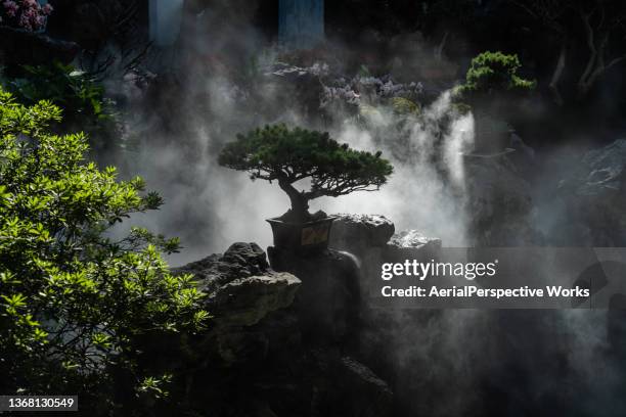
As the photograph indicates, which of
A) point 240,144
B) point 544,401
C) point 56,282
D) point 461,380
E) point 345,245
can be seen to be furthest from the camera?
point 544,401

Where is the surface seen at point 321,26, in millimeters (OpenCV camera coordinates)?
(284, -5957, 18500)

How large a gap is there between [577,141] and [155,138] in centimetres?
1401

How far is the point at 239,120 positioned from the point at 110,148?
3.78m

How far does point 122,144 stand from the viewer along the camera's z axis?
344 inches

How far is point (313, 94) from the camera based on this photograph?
12.5 meters

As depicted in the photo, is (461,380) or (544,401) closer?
(461,380)

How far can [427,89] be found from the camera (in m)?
17.0

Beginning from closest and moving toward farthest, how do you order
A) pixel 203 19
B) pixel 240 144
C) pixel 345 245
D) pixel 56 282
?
pixel 56 282
pixel 240 144
pixel 345 245
pixel 203 19

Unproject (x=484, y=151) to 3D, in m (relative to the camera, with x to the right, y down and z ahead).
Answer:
(4.08, -1.35, 13.51)

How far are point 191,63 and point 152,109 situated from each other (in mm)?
1685

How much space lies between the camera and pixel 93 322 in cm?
328

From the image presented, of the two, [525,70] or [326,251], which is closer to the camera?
[326,251]

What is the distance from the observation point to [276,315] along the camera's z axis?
6.19 meters

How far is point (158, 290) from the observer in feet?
12.4

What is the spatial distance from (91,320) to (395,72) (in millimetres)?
17552

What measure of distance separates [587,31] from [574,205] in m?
8.30

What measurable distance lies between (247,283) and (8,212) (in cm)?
240

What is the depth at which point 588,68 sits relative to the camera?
63.9 ft

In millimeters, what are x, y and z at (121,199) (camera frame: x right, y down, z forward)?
(-1241, -56, 3670)

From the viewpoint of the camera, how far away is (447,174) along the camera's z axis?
42.7 ft

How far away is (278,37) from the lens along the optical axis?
18578 mm
